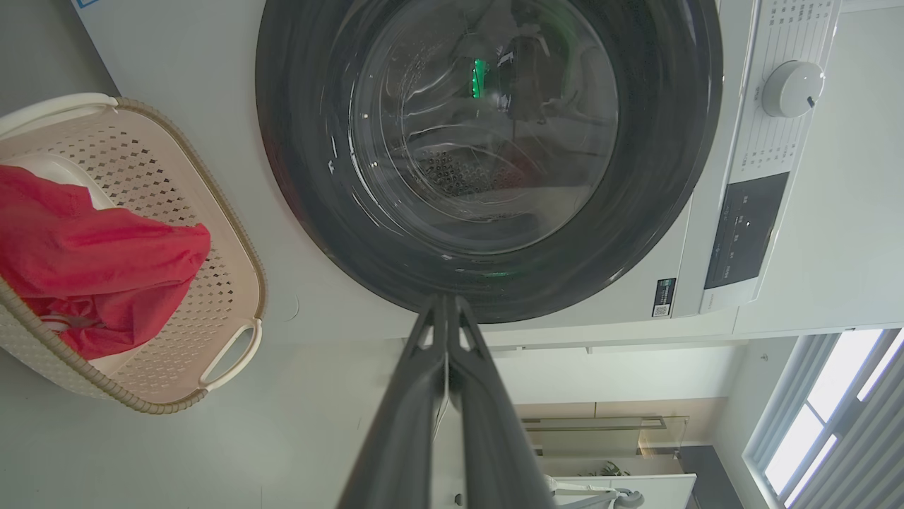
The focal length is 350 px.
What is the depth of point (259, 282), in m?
0.410
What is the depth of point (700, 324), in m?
0.451
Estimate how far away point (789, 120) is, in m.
0.330
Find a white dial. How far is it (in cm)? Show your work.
Pixel: (793, 88)
Endpoints: (787, 117), (797, 60)
Size in pixels = sqrt((797 - 787)**2 + (117 - 60)**2) = 58 px
True size ~ 5.2 cm
Depth = focal length * true size / size in pixels = 350 * 5.2 / 58 = 31.4 cm
